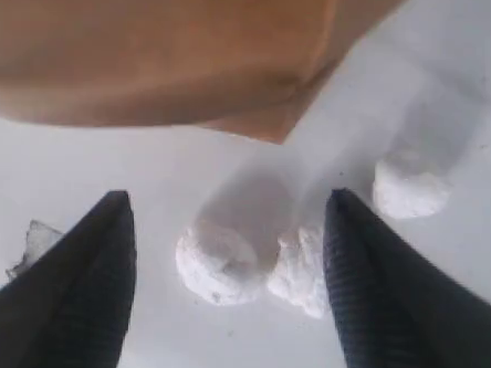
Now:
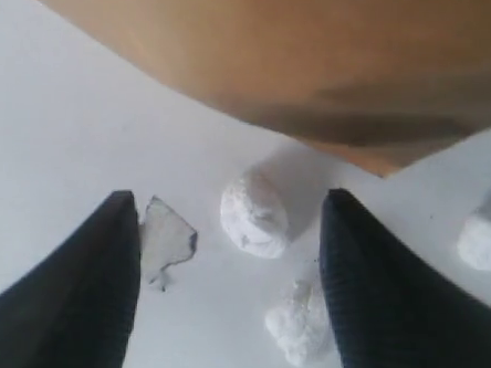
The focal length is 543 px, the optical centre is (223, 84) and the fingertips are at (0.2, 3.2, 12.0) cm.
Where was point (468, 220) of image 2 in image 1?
[378, 170]
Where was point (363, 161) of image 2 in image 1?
[256, 132]
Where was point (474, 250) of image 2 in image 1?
[391, 199]
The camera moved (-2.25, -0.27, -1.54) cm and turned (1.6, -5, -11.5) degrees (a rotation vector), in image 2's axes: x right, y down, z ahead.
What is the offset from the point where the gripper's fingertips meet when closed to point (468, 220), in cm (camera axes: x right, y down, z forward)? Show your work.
Same point in image 1: (378, 170)
Lens distortion: small
Without the rotation = (378, 170) rotated by (-1.6, 5, 11.5) degrees = (409, 223)
Parallax in x = 409 - 468 = -59 px
Pixels from centre = 409 - 223 = 186 px
Depth = (focal length × move right - pixels from centre × move ahead) / parallax = (543 × (-2.25) - 186 × (-1.54)) / (-59) = (-1221.75 - (-286.44)) / (-59) = -935.31 / (-59) = 15.9 cm
Right of the camera = (x - centre x) × depth / focal length = (468 - 223) × 15.9 / 543 = 7.2 cm
Down from the camera = (y - centre y) × depth / focal length = (220 - 84) × 15.9 / 543 = 4.0 cm
Offset = (right, down, depth) - fingertips = (7.2, 4.0, 15.9) - (0.2, 3.2, 12.0) = (7.0, 0.8, 3.9) cm
Between the fingers? no
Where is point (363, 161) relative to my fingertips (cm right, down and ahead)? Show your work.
Same point in image 1: (256, 132)
Lens distortion: small
Without the rotation = (256, 132) rotated by (-1.6, 5, 11.5) degrees = (292, 158)
Parallax in x = 292 - 363 = -71 px
Pixels from centre = 292 - 223 = 69 px
Depth = (focal length × move right - pixels from centre × move ahead) / parallax = (543 × (-2.25) - 69 × (-1.54)) / (-71) = (-1221.75 - (-106.26)) / (-71) = -1115.49 / (-71) = 15.7 cm
Right of the camera = (x - centre x) × depth / focal length = (363 - 223) × 15.7 / 543 = 4.0 cm
Down from the camera = (y - centre y) × depth / focal length = (161 - 84) × 15.7 / 543 = 2.2 cm
Offset = (right, down, depth) - fingertips = (4.0, 2.2, 15.7) - (0.2, 3.2, 12.0) = (3.8, -1.0, 3.7) cm
Between the fingers? no
